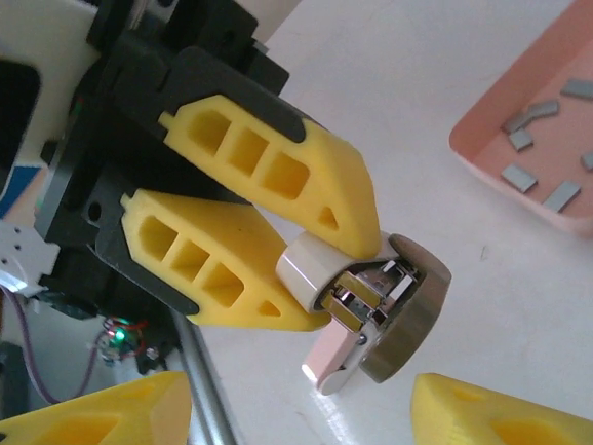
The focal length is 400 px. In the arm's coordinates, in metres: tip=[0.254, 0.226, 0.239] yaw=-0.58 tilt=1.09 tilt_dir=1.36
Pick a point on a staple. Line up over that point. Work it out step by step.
Staple: at (567, 190)
Where the gripper would land: (500, 440)
Gap right in the picture ≈ 0.082 m
Gap up in the picture ≈ 0.160 m
Picture right, in the arm's axes = (cos(yaw), sin(yaw)) = (cos(-0.58), sin(-0.58)) = (0.836, -0.548)
Picture up, in the arm's axes = (-sin(yaw), cos(yaw)) = (0.548, 0.836)
Move = gap right × picture right + gap up × picture up = 0.082 × (0.836, -0.548) + 0.160 × (0.548, 0.836) = (0.156, 0.089) m
Target = tip + move = (0.254, 0.226) + (0.156, 0.089) = (0.410, 0.315) m
Distance to move = √(0.156² + 0.089²) = 0.180 m
Already lined up (within 0.02 m)? 0.180 ≥ 0.02, so no
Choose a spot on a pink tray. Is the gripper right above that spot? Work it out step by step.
Pink tray: at (583, 45)
Where the gripper would land: (500, 440)
Gap right in the picture ≈ 0.127 m
Gap up in the picture ≈ 0.286 m
Picture right, in the arm's axes = (cos(yaw), sin(yaw)) = (cos(-0.58), sin(-0.58)) = (0.836, -0.548)
Picture up, in the arm's axes = (-sin(yaw), cos(yaw)) = (0.548, 0.836)
Move = gap right × picture right + gap up × picture up = 0.127 × (0.836, -0.548) + 0.286 × (0.548, 0.836) = (0.263, 0.169) m
Target = tip + move = (0.254, 0.226) + (0.263, 0.169) = (0.517, 0.395) m
Distance to move = √(0.263² + 0.169²) = 0.313 m
Lined up (within 0.02 m)? 0.313 ≥ 0.02, so no
